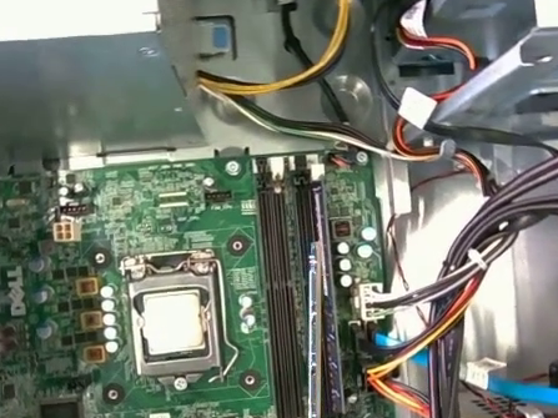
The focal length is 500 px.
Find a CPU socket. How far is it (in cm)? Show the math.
Position in the image: (175, 286)
Edges: (170, 254), (180, 376)
Span in the image = √((180 − 170)² + (376 − 254)²) = 122 px
Physical span ≈ 6.6 cm
Distance = focal length × physical span / span in the image = 500 × 6.6 / 122 = 27.0 cm
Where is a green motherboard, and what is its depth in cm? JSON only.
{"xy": [96, 270], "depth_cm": 26.9}
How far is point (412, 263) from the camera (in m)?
0.298
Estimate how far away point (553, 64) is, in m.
0.165
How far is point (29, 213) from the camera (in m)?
0.267
